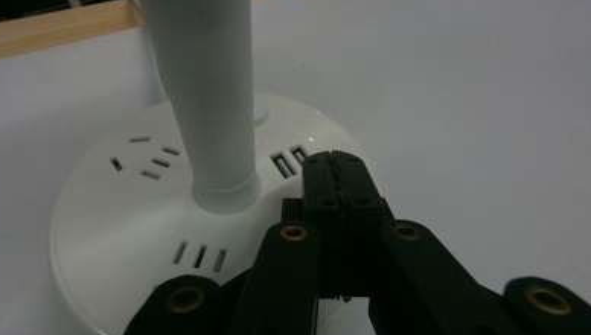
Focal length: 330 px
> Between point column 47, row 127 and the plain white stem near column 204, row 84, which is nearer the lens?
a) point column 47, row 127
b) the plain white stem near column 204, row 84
b)
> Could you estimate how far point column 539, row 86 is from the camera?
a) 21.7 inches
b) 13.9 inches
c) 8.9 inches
c)
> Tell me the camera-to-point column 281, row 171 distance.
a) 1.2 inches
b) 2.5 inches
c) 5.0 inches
c)
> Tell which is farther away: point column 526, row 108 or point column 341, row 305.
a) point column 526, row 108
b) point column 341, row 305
a)
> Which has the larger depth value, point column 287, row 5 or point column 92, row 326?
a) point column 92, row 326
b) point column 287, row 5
b)
